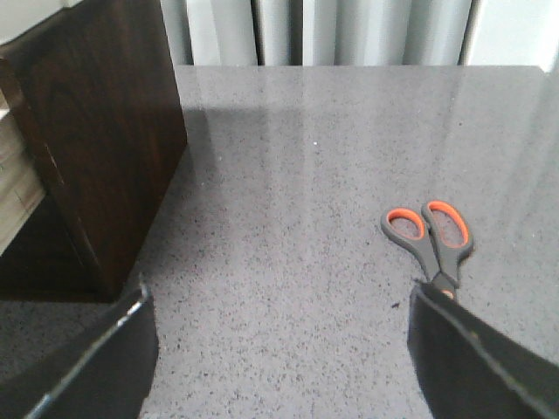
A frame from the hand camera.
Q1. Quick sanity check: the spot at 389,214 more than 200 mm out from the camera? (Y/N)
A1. Y

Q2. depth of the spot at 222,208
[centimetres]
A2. 43.9 cm

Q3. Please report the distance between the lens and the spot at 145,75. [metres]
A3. 0.396 m

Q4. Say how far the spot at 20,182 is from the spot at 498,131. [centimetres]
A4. 51.3 cm

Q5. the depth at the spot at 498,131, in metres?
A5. 0.536 m

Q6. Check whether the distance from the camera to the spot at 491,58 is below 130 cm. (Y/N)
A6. Y

